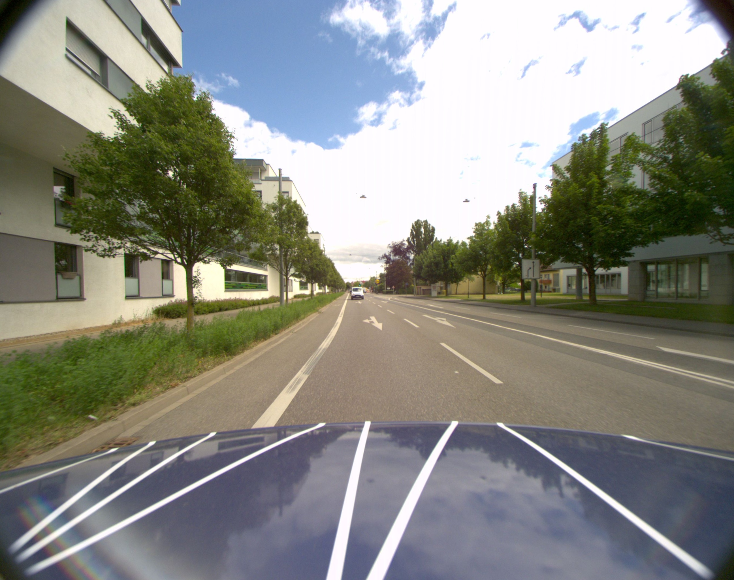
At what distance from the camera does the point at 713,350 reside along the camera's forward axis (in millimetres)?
7193

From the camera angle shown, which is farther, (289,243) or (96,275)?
(289,243)

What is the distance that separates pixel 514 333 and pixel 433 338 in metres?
3.46

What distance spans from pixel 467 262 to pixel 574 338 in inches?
971

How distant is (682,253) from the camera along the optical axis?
712 inches

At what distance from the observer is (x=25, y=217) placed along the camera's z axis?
8.94 metres

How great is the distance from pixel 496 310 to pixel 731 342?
42.4 ft

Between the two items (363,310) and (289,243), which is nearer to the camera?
(289,243)

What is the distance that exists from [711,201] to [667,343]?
26.2 ft

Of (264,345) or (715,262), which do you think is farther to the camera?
(715,262)

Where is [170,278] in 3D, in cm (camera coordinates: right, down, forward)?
(-1248, -89, 1626)

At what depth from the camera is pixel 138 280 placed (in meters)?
13.7

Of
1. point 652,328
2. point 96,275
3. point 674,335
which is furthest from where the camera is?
point 96,275

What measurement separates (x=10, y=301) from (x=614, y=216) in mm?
28219

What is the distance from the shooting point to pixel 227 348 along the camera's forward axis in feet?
19.5

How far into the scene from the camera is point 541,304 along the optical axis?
23.5 m

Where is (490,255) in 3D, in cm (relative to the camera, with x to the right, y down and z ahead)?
(1270, -389, 2670)

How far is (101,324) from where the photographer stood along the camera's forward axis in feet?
38.1

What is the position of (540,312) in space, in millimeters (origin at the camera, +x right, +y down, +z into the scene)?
(11885, 1328, 17847)

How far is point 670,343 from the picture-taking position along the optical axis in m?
8.03

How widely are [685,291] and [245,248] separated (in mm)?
33682

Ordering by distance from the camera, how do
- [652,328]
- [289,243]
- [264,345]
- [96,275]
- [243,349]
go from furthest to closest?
[289,243] → [96,275] → [652,328] → [264,345] → [243,349]

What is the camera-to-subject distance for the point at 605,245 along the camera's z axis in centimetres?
1541
